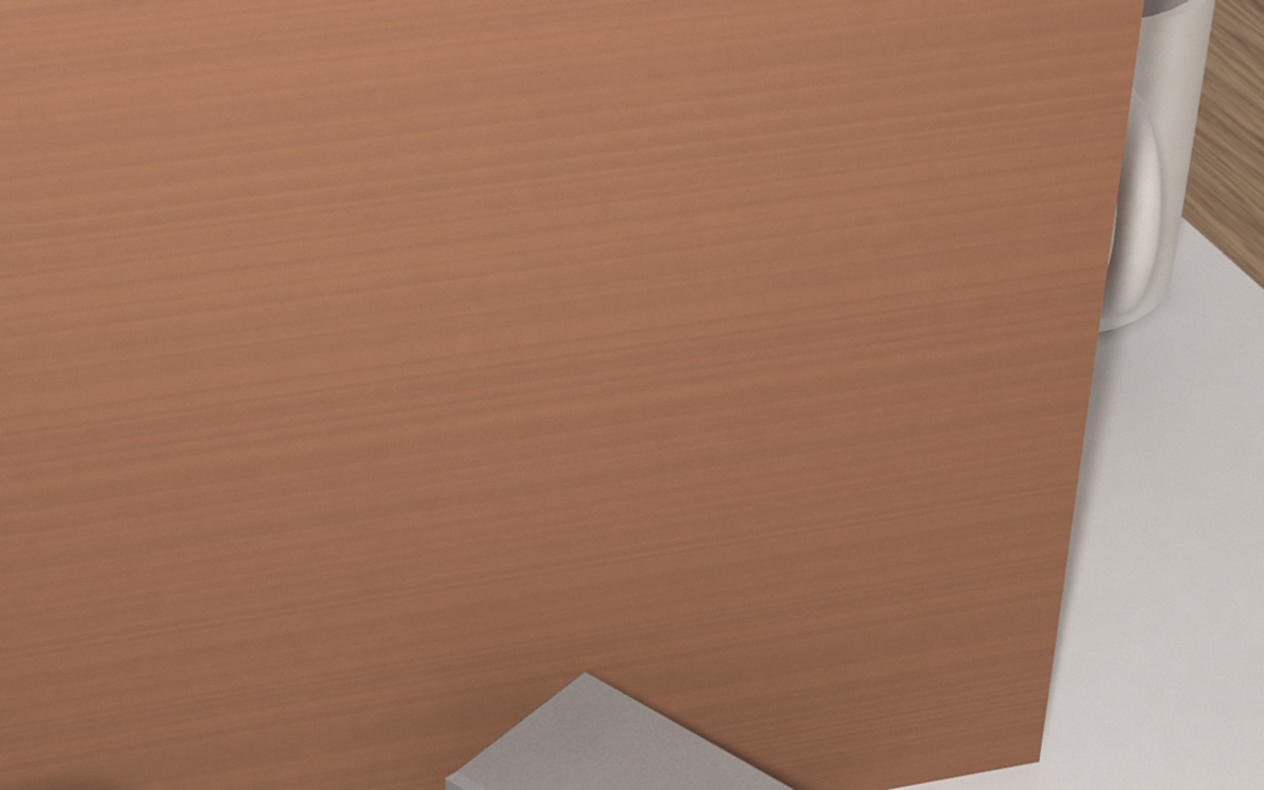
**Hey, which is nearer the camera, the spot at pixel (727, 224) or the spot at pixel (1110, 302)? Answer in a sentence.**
The nearer one is the spot at pixel (727, 224).

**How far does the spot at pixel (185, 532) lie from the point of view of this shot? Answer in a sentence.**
The spot at pixel (185, 532) sits about 37.8 centimetres away.

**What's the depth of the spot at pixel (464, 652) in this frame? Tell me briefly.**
Close to 40.6 centimetres.

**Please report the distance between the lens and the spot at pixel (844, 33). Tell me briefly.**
Roughly 35.7 centimetres.

